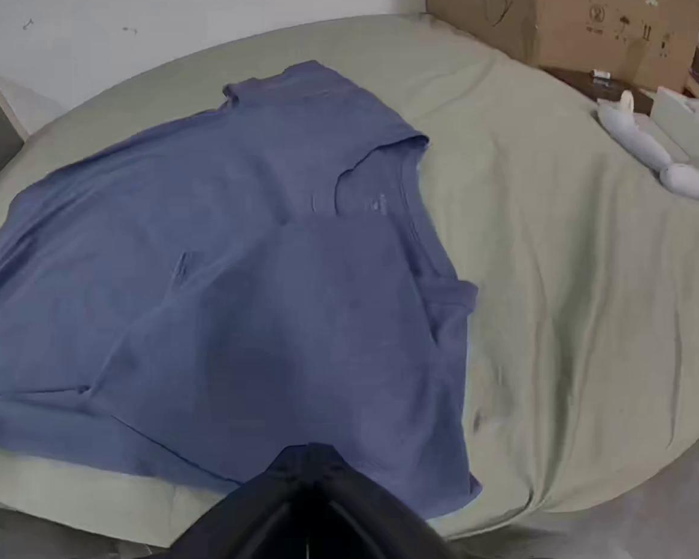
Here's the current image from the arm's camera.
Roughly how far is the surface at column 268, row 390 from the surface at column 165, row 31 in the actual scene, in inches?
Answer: 45.7 in.
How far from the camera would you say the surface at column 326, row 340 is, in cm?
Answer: 19.5 cm.
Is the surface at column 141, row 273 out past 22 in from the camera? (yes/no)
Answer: No.
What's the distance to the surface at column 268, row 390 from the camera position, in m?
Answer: 0.181 m.
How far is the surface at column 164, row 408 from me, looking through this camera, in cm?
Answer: 18.0 cm.
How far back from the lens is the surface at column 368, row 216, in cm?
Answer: 26.1 cm.
